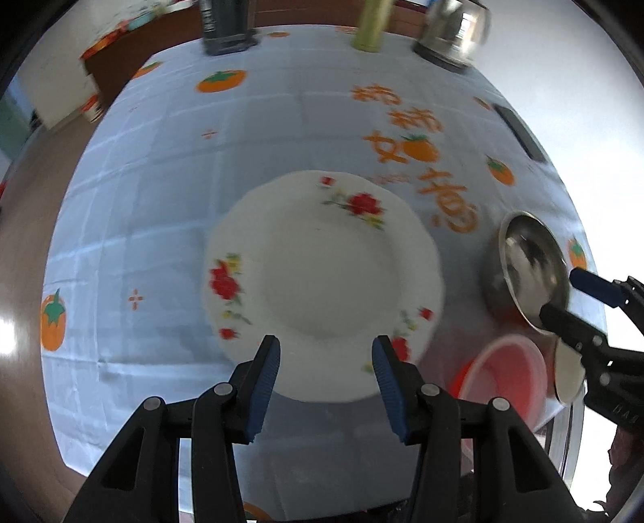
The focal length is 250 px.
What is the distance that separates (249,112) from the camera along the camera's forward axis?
28.9 cm

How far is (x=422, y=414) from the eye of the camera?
2.49 inches

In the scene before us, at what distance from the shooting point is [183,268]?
21.0cm

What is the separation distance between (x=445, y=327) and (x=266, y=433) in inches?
7.43

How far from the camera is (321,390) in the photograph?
0.488 feet

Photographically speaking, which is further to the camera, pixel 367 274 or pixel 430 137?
pixel 430 137

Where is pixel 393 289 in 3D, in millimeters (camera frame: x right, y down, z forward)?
(58, 22, 196)

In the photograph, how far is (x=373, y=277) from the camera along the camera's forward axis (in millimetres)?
203

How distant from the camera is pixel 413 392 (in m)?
0.072

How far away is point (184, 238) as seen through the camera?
0.723 feet

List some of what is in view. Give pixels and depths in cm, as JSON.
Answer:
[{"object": "floral plate", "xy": [321, 282], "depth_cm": 20.0}, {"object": "tabletop", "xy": [159, 200], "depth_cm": 23.3}]

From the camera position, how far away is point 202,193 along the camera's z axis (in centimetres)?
23.9

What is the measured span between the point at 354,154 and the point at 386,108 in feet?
0.416

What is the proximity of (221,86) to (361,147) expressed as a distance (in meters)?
0.268

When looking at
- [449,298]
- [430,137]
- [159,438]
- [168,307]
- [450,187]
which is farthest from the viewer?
[430,137]

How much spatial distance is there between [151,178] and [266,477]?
1.138 feet

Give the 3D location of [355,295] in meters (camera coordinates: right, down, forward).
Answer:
(0.027, 0.028, 0.199)

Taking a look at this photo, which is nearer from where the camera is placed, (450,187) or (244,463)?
(244,463)
